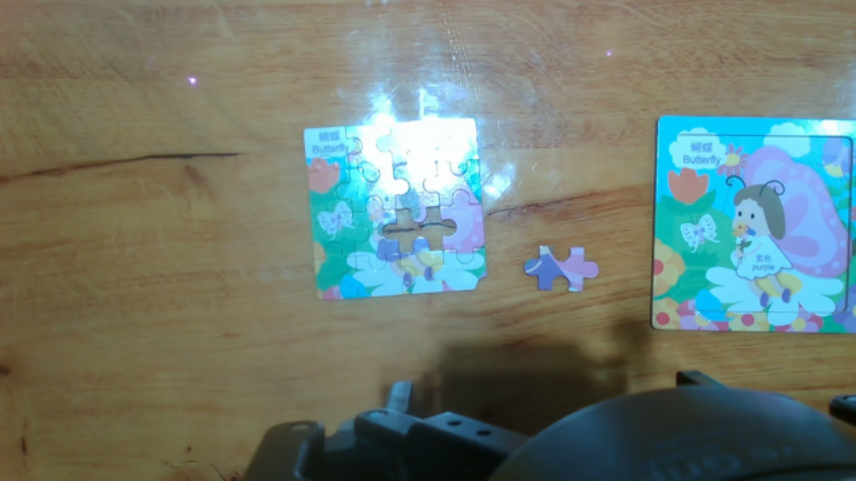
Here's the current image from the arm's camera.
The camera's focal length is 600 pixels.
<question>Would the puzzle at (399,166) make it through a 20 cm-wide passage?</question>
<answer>Yes.</answer>
